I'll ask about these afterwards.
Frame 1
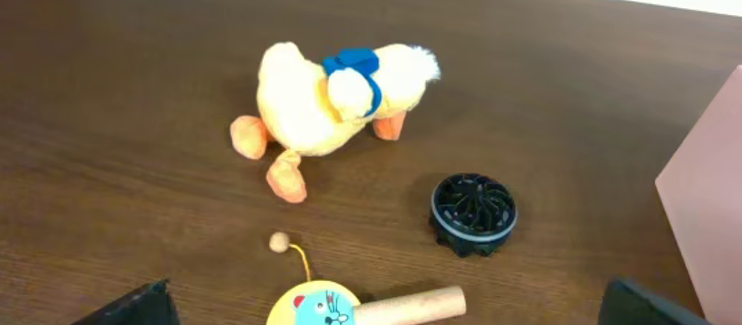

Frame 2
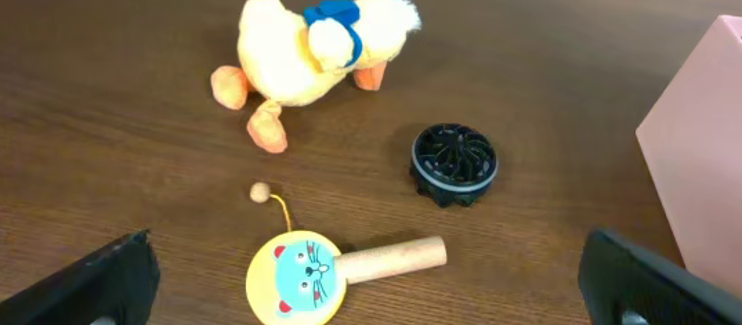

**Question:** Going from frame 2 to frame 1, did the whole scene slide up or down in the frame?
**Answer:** down

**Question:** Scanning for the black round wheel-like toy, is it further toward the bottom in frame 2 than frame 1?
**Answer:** no

